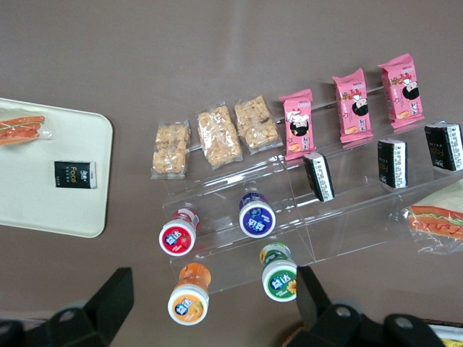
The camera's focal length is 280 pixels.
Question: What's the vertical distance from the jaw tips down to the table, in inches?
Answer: 17.0

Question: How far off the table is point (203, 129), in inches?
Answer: 1.1

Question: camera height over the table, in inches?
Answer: 22.6

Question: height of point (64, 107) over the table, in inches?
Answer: 0.0

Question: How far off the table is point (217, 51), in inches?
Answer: 0.0

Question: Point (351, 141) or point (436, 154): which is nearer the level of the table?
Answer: point (351, 141)

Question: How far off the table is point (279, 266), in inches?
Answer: 9.0

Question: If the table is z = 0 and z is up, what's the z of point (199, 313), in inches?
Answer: 9.2

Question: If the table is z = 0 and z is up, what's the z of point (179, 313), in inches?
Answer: 9.2

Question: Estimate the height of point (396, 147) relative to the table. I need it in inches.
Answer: 5.7

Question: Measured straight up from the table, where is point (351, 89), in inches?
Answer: 2.7

